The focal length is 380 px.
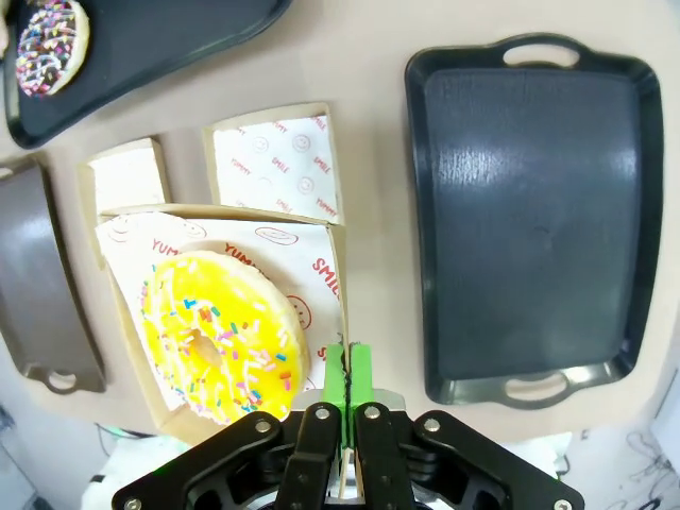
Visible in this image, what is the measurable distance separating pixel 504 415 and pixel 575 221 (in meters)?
0.273

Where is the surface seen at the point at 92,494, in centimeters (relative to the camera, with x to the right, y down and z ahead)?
(-51.2, 47.9, 57.3)

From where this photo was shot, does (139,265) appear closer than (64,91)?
Yes

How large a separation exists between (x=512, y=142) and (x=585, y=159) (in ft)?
0.288

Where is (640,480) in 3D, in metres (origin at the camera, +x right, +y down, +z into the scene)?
(1.813, 1.319, 1.533)

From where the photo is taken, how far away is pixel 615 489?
1.566 m

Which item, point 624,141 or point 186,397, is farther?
point 624,141

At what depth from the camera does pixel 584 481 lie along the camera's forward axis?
5.114 feet

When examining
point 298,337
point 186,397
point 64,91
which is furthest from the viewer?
point 64,91

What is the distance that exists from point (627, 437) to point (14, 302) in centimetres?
241.4

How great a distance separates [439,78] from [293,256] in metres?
0.283

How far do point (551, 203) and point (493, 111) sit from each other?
0.115 metres

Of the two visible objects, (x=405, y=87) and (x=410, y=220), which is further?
(x=410, y=220)

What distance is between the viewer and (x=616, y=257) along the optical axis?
0.367 meters

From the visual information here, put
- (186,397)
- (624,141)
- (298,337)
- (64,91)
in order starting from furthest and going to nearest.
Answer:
(64,91)
(624,141)
(186,397)
(298,337)

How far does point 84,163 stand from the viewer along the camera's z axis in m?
0.417

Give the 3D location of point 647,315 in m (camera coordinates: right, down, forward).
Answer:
(0.370, 0.063, 0.356)

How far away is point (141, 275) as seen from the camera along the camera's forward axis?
0.163m

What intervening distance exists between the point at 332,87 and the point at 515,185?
21.1 cm

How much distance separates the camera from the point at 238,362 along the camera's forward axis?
0.161 m

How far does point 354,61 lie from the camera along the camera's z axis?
0.347 metres

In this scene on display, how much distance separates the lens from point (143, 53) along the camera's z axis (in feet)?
1.122

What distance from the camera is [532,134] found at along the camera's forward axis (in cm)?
34.1
